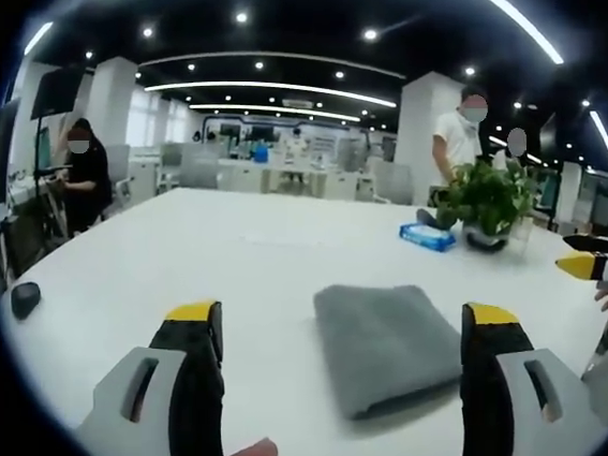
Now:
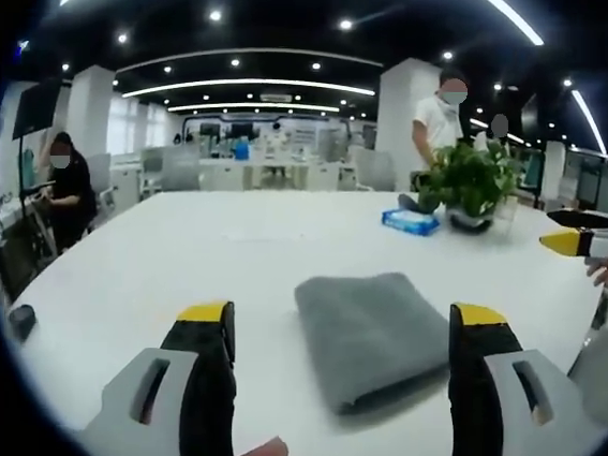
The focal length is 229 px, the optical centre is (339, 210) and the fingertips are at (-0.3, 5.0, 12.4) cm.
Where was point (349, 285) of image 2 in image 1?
[367, 295]
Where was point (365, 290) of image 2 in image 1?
[382, 301]
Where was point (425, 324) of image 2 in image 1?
[439, 337]
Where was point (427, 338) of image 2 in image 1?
[441, 351]
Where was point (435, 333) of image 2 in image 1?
[449, 347]
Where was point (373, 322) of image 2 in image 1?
[390, 332]
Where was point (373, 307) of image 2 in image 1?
[390, 318]
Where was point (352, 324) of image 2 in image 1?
[369, 333]
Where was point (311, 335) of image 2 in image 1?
[329, 342]
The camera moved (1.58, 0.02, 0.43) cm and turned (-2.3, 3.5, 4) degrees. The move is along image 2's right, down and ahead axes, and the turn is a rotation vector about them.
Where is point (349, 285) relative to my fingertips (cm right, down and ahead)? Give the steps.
Same point in image 1: (367, 295)
Lens distortion: too large to triangulate
Depth by eye ~ 30.0 cm
Right of the camera ~ 1.3 cm
Down from the camera ~ 10.3 cm
Offset = (right, down, depth) - fingertips = (1.3, 10.3, 30.0) - (-0.3, 5.0, 12.4) = (1.6, 5.3, 17.6) cm
Between the fingers? no
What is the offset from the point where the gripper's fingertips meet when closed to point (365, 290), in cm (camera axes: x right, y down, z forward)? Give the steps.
Same point in image 1: (382, 301)
Lens distortion: small
With the camera's turn undone = (382, 301) rotated by (2.3, -3.5, -4) degrees = (373, 287)
Shift in x = 373 - 365 = 8 px, too small to triangulate
Depth by eye ~ 29.6 cm
Right of the camera ~ 3.5 cm
Down from the camera ~ 10.9 cm
Offset = (right, down, depth) - fingertips = (3.5, 10.9, 29.6) - (-0.3, 5.0, 12.4) = (3.8, 5.9, 17.2) cm
Between the fingers? no
